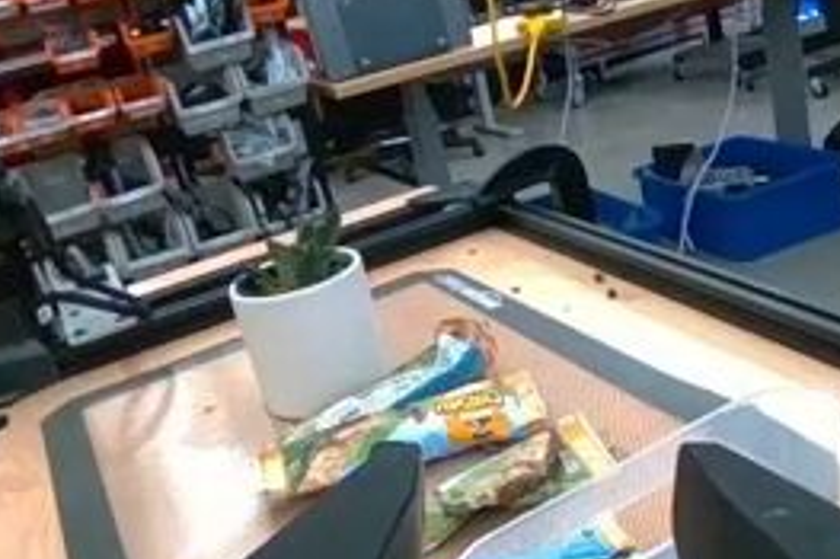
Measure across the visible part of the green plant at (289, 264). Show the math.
Real span ≈ 5.2 cm
Edge pixels: (254, 283), (336, 239)
Span in the image = sqrt((336 - 254)^2 + (283 - 239)^2) = 93 px
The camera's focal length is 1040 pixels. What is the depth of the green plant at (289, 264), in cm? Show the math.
Distance from the camera = focal length * real span / span in the image = 1040 * 5.2 / 93 = 58.2 cm
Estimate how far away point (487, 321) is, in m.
0.63
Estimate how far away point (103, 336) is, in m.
0.72
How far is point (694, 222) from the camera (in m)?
2.80
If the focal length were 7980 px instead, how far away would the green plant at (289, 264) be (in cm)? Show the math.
Distance from the camera = focal length * real span / span in the image = 7980 * 5.2 / 93 = 446.2 cm
